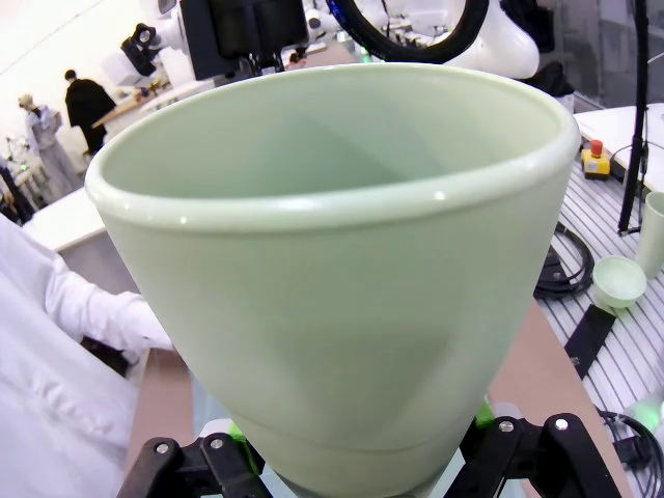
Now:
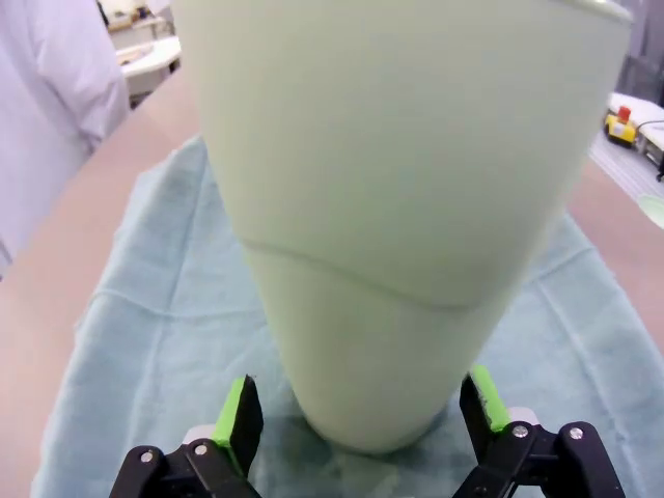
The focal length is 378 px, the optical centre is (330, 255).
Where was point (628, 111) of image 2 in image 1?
[600, 144]
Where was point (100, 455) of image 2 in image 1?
out of view
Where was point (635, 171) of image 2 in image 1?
[609, 211]
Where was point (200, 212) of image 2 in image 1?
hidden
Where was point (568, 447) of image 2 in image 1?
on the gripper
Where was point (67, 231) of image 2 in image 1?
[159, 416]
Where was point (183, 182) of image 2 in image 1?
hidden
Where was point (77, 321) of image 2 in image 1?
hidden
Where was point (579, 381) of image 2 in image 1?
out of view
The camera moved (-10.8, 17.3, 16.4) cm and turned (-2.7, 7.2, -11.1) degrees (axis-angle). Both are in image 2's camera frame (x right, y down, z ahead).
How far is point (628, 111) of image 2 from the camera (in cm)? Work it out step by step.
Match in image 1: (600, 144)
Lens distortion: too large to triangulate
Estimated depth ~ 69.6 cm
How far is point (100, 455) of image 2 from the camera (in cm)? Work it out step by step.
Match in image 1: out of view, so can't triangulate
Estimated depth ~ 12.5 cm
